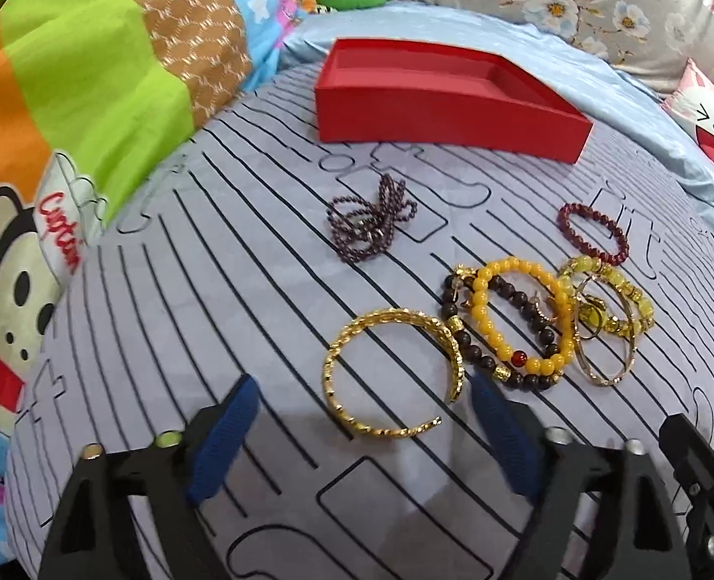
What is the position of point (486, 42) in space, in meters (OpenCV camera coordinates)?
(0.256, -0.493, 0.420)

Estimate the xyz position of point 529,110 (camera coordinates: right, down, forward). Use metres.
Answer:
(0.134, -0.140, 0.181)

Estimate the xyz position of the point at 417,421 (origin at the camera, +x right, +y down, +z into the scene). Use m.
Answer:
(0.024, 0.053, 0.115)

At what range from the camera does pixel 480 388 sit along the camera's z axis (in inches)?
3.96

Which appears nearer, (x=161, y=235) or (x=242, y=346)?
(x=242, y=346)

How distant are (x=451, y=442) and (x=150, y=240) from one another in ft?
0.69

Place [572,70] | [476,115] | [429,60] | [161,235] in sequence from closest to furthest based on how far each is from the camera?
[161,235] < [476,115] < [429,60] < [572,70]

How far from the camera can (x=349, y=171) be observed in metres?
0.20

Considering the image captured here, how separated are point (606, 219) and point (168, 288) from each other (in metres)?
0.31

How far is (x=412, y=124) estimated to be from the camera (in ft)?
0.69

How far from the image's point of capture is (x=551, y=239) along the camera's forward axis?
0.17 m

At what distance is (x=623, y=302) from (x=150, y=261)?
304 mm

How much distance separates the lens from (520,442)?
0.07m

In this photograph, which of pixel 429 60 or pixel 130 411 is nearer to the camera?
pixel 130 411

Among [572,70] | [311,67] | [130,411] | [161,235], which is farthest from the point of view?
[572,70]

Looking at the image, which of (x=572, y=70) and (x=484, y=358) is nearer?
(x=484, y=358)

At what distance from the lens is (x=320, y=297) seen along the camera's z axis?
5.83 inches

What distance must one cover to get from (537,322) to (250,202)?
0.601ft

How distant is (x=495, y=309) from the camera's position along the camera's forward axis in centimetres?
14.3

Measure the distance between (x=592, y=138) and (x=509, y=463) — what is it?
0.41 m

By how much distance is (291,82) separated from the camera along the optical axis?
323 mm

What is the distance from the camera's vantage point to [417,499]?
0.10 meters

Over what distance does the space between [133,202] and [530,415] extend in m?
0.29
